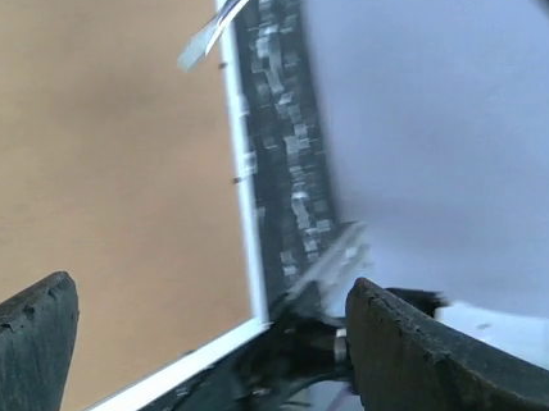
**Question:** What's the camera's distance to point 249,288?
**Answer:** 0.488 m

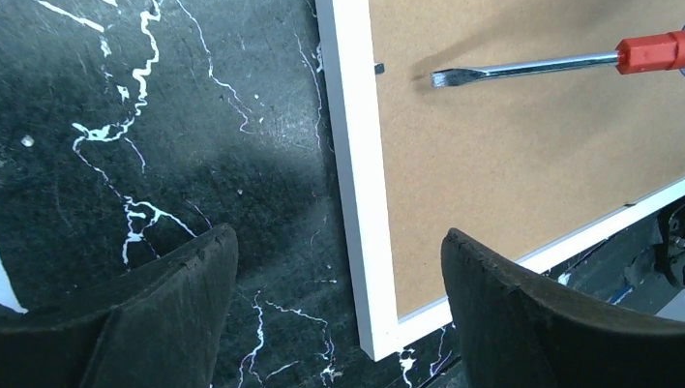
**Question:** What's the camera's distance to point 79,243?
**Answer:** 0.143 m

